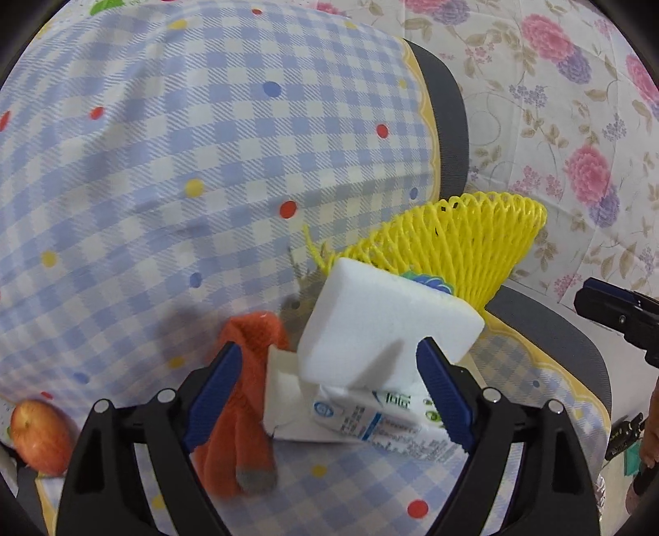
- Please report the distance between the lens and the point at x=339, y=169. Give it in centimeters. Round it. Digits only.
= 20
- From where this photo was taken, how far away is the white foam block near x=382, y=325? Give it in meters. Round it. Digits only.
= 0.12
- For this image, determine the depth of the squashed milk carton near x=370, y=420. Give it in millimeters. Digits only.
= 135
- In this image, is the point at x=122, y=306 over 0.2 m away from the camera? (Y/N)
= N
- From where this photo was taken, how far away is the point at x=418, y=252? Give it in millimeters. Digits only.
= 150
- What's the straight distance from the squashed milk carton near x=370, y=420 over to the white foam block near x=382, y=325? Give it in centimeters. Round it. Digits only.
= 6
